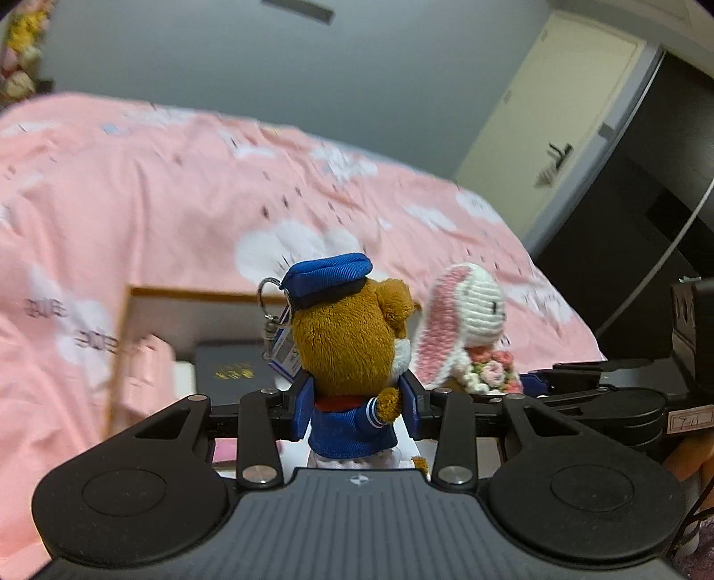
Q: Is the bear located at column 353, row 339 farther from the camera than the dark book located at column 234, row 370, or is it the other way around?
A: dark book
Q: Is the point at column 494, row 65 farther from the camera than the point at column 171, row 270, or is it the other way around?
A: point at column 494, row 65
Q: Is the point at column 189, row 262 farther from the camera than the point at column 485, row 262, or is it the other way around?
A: point at column 485, row 262
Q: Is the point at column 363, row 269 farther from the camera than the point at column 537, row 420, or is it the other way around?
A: point at column 363, row 269
